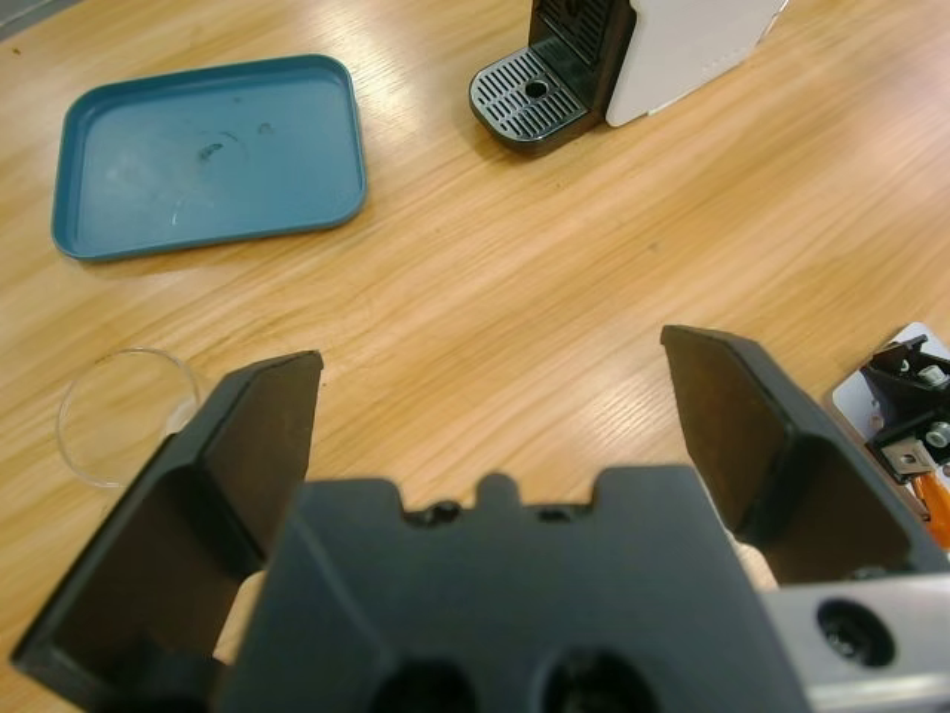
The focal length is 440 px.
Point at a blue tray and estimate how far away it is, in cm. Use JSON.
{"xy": [235, 152], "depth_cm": 36.2}
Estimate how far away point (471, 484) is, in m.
0.303
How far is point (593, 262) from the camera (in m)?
0.350
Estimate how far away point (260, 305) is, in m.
0.330
